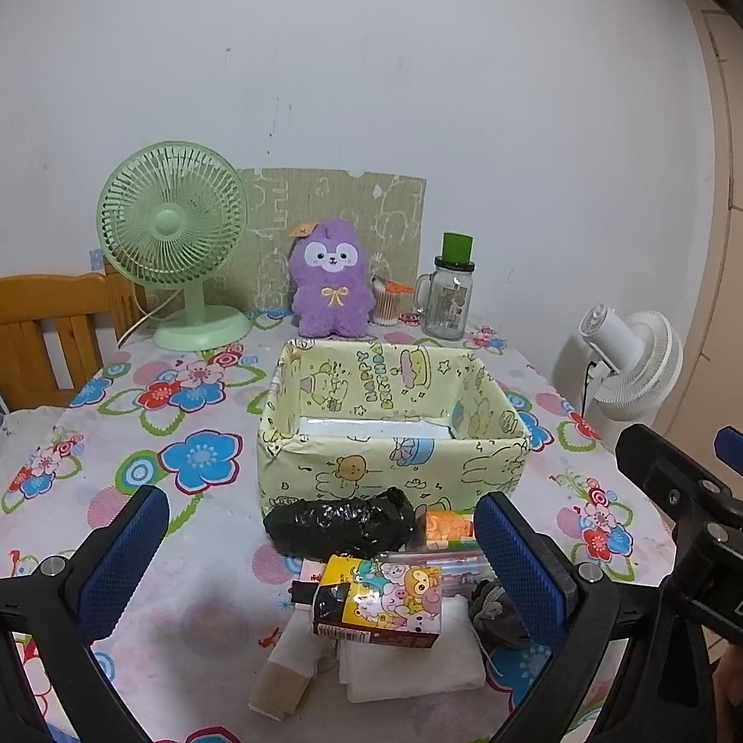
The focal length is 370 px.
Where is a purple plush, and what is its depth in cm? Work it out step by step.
Pixel: (331, 280)
Endpoints: (293, 282), (369, 277)
Size in pixels = sqrt((369 - 293)**2 + (282 - 277)**2) = 76 px
Real size ~ 13.0 cm
Depth = focal length * real size / size in pixels = 370 * 13.0 / 76 = 63.3 cm
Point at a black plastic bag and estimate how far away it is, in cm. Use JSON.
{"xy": [340, 526], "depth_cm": 22.8}
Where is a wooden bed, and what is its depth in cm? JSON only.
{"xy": [11, 331], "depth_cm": 65.1}
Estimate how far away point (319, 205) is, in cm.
63.1
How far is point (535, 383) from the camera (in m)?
0.50
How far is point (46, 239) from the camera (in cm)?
59.0
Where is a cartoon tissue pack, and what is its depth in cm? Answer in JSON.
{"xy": [385, 603], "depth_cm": 18.2}
